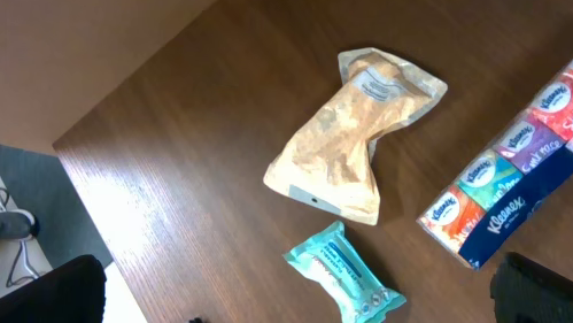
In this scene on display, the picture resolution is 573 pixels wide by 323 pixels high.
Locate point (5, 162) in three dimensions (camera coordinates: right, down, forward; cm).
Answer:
(-119.9, 0.3, 167.2)

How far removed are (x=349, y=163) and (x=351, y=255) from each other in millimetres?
104

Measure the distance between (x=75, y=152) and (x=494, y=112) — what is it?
59.3cm

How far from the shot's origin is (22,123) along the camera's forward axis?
537mm

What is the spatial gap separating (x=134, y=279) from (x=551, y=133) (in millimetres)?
529

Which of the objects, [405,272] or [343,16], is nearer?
[405,272]

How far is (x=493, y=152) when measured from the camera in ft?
1.214

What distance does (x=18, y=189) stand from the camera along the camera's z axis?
63.79 inches

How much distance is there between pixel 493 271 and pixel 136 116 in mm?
517

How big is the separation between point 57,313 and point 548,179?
0.412 metres

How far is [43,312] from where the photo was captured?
7.7 centimetres

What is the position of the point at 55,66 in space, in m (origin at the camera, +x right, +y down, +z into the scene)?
(-0.298, -0.124, 0.497)

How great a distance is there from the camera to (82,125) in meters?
0.595

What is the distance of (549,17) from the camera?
0.426 metres

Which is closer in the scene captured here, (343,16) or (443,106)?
(443,106)

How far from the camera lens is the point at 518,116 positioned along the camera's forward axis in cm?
37.5

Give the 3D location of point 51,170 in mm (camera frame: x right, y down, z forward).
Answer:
(-958, 36, 1589)

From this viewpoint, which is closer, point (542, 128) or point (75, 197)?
point (542, 128)

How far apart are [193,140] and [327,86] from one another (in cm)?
20.2

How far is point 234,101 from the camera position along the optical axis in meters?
0.527

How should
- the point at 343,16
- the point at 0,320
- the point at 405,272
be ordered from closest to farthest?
the point at 0,320 → the point at 405,272 → the point at 343,16

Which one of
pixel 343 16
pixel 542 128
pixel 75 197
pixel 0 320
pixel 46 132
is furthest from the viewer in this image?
pixel 75 197

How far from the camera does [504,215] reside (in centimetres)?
35.2
